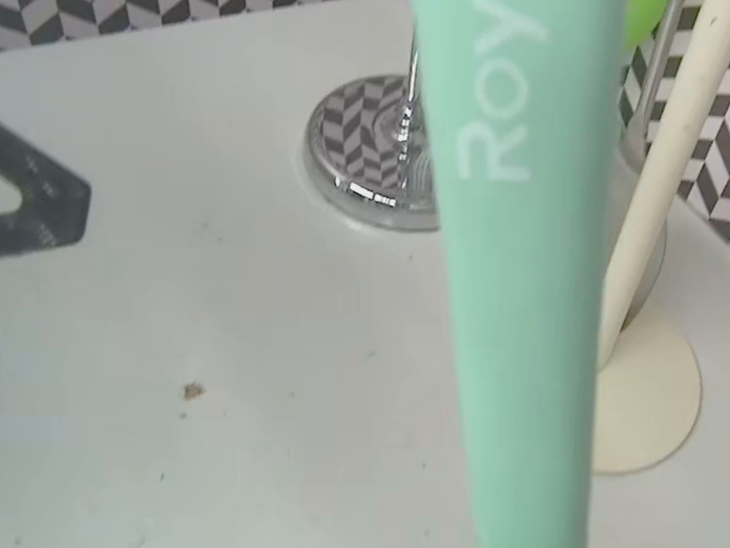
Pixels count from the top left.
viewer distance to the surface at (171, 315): 43.9 centimetres
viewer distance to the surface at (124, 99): 54.8 centimetres
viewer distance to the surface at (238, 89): 57.2 centimetres
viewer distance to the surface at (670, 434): 41.1 centimetres
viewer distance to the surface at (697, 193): 52.8 centimetres
